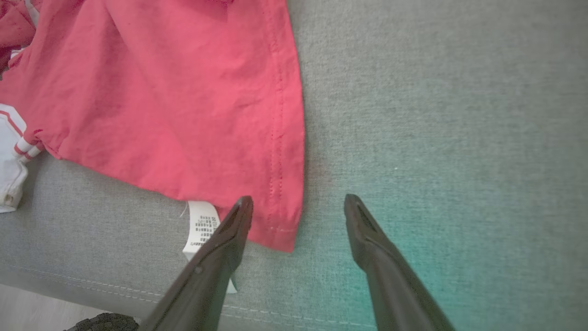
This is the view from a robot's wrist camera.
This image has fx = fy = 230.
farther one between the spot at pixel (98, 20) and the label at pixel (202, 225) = spot at pixel (98, 20)
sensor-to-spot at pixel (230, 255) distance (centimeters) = 8.4
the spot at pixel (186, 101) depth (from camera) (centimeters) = 14.8
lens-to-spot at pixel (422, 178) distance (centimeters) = 12.3
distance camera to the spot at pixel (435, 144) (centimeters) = 12.3
